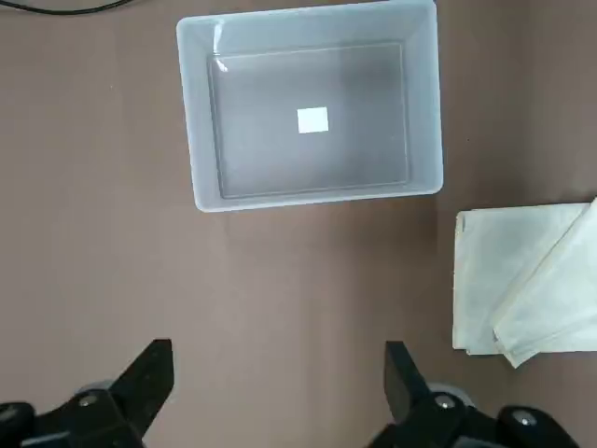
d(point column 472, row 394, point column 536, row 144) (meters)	0.423
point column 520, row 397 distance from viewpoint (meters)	0.609
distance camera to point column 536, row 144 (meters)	0.561
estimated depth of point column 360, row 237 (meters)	0.577
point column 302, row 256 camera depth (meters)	0.580
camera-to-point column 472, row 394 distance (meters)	0.608
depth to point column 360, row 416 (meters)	0.611
